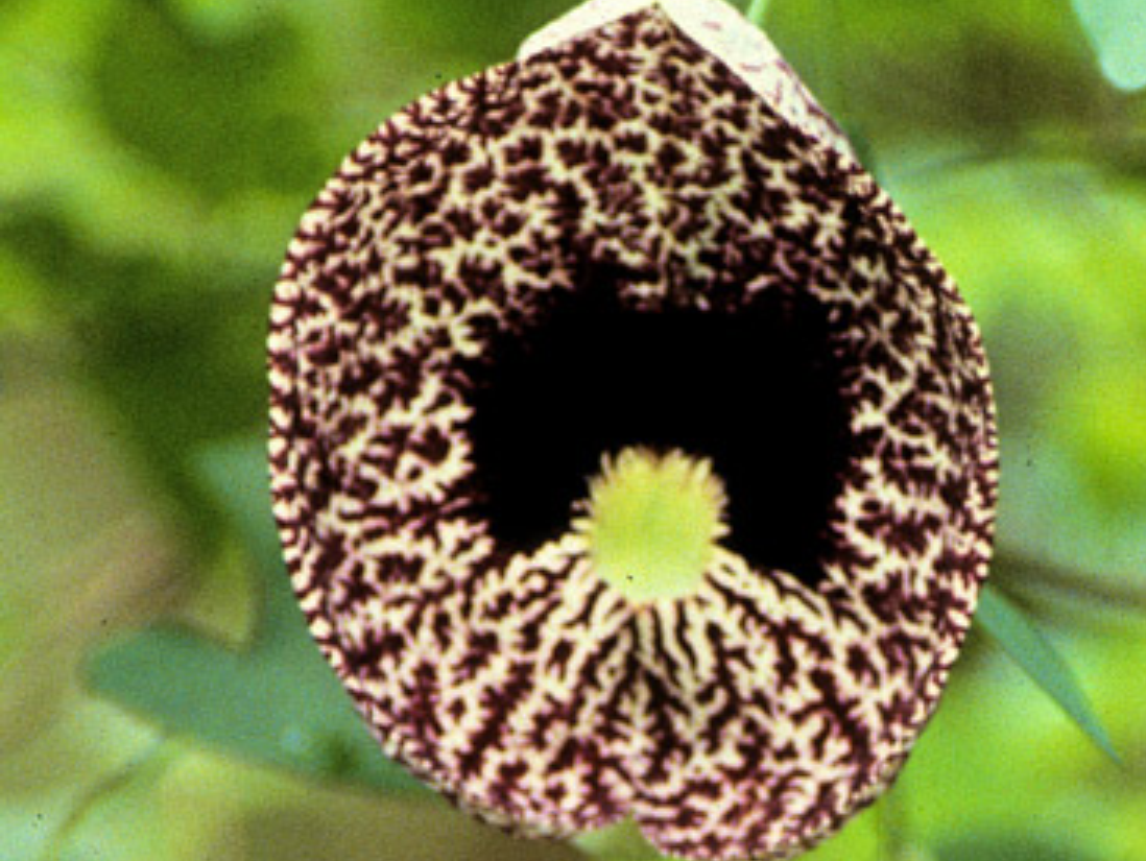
the curved flower tube located at (x=634, y=443) physical width: 65 mm.
range to the curved flower tube located at (x=634, y=443): 386 mm.
